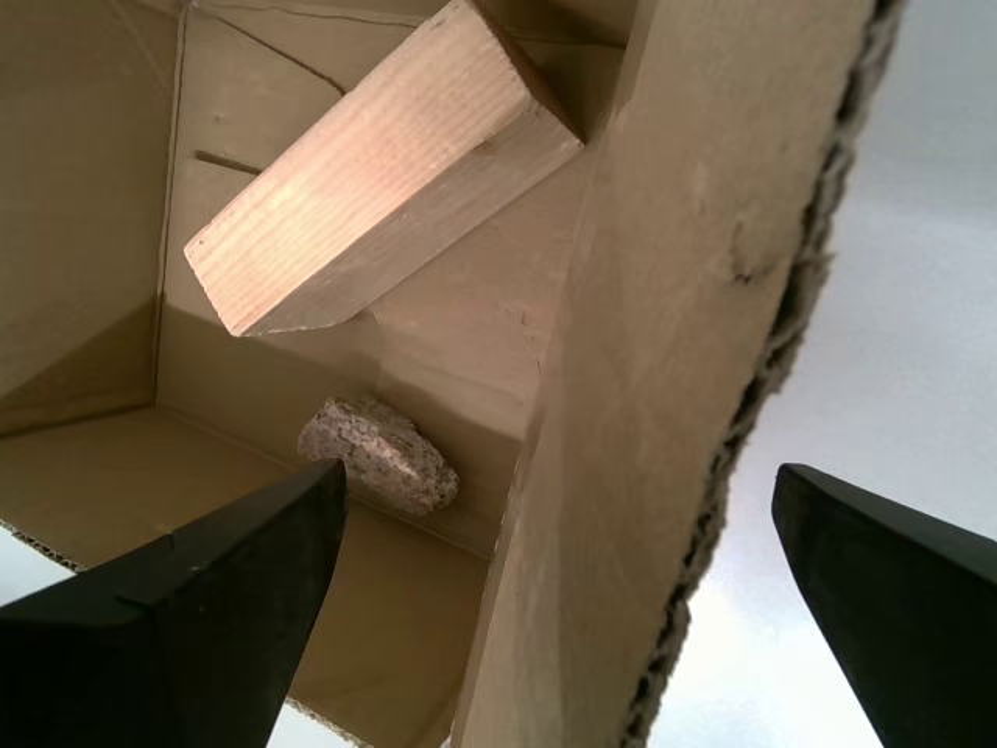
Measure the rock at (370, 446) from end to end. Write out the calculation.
Real size ≈ 6.4 cm
Edge pixels: (316, 414), (454, 496)
Size in pixels = sqrt((454 - 316)^2 + (496 - 414)^2) = 161 px
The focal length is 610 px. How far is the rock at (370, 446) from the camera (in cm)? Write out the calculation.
Distance from the camera = focal length * real size / size in pixels = 610 * 6.4 / 161 = 24.2 cm
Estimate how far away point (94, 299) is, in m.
0.266
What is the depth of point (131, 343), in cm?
29.1
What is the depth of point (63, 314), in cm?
25.5
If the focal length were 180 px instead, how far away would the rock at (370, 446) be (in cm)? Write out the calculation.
Distance from the camera = focal length * real size / size in pixels = 180 * 6.4 / 161 = 7.2 cm
